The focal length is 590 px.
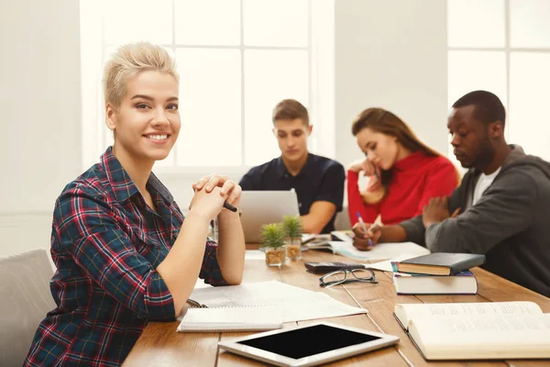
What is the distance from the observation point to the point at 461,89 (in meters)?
4.55

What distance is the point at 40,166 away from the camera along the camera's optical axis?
3.98 metres

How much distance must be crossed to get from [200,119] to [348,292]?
3064mm

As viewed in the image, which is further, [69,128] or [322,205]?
[69,128]

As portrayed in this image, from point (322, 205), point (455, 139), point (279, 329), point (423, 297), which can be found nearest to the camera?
point (279, 329)

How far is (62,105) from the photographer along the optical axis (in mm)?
3982

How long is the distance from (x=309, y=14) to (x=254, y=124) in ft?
3.05

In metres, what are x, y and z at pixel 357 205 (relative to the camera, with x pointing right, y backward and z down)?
(0.47, -3.37, 0.12)

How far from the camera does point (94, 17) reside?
4195mm

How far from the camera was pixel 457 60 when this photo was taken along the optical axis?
4535 millimetres

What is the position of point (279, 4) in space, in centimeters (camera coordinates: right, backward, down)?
(3, -443, -134)

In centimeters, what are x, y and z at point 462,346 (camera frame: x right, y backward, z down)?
(28, -89, 24)

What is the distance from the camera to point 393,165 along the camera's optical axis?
324 cm

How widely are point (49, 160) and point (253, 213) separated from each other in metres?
2.14

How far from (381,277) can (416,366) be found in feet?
2.64

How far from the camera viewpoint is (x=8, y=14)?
3.93 m

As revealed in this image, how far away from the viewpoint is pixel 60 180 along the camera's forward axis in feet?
13.1

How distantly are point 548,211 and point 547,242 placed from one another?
0.36ft

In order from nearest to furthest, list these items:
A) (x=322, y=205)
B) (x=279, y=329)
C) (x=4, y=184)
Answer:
(x=279, y=329), (x=322, y=205), (x=4, y=184)

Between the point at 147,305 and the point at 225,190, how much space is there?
0.37m

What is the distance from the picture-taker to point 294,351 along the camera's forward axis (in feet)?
3.06

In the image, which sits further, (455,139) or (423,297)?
(455,139)
